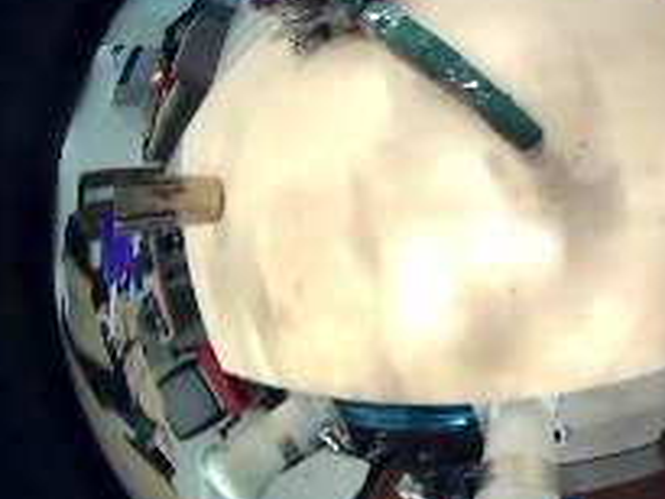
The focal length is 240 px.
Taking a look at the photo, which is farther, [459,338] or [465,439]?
[465,439]

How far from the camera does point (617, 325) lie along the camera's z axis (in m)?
0.125

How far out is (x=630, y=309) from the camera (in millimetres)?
113

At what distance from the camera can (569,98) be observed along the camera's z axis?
0.452 ft

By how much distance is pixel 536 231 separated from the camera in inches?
7.18

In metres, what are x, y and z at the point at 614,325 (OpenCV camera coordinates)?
(0.276, 0.094, 0.128)

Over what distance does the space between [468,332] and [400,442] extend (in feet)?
1.163

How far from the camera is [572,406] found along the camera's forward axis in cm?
60.2

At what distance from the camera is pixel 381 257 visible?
12.55 inches

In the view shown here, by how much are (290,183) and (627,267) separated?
0.482m

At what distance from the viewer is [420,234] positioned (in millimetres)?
277

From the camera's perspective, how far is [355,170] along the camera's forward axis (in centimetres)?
33.0

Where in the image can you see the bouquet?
(387, 24)

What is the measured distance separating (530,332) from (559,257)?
9.6 centimetres

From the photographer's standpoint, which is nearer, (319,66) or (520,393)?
(520,393)

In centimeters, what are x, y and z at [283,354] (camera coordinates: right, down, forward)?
(-11.4, 20.4, 52.3)

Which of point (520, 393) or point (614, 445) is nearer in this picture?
point (520, 393)

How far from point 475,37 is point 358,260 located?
324 mm
